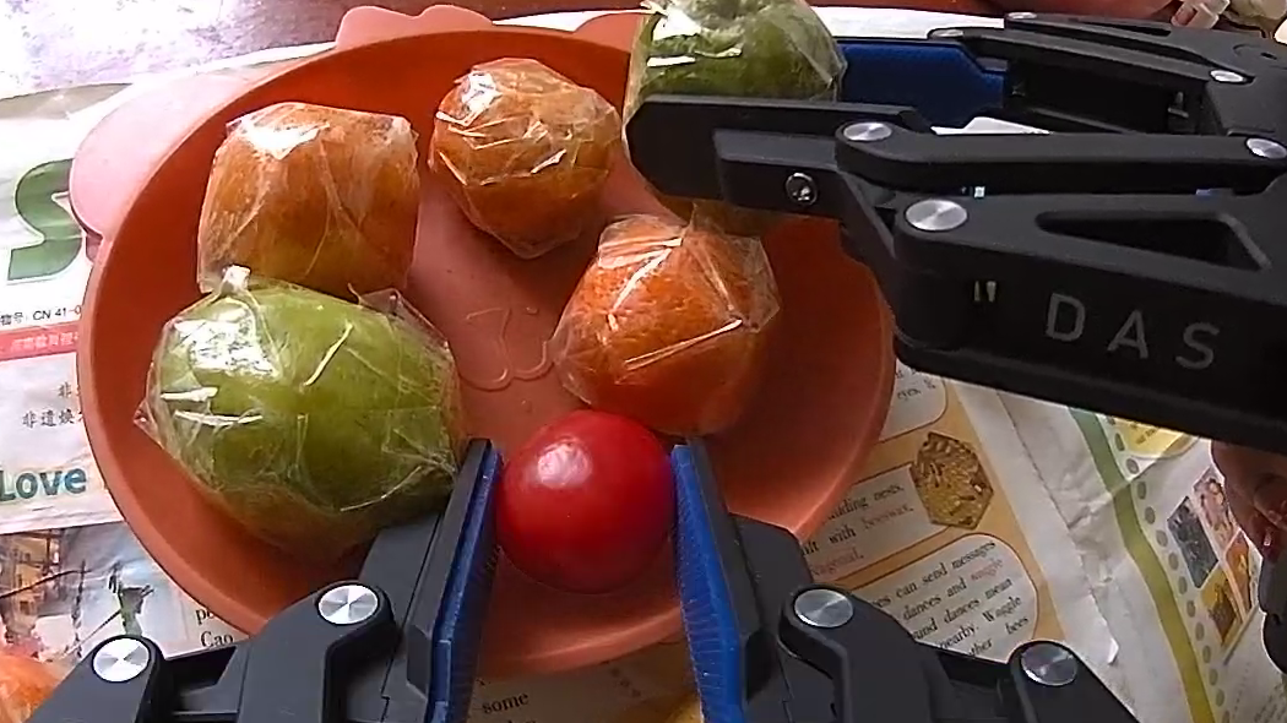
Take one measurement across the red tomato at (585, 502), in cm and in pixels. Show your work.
True span ≈ 2.8 cm
Edge pixels: (570, 590), (602, 411)
Apparent span = √((602 - 570)² + (590 - 411)²) = 182 px
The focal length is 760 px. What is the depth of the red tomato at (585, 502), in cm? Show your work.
Depth = focal length · true span / apparent span = 760 · 2.8 / 182 = 11.7 cm
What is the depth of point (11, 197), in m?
0.140
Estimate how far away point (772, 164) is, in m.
0.111
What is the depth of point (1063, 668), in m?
0.061
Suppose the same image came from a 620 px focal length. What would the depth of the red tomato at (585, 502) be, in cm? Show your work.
Depth = focal length · true span / apparent span = 620 · 2.8 / 182 = 9.5 cm
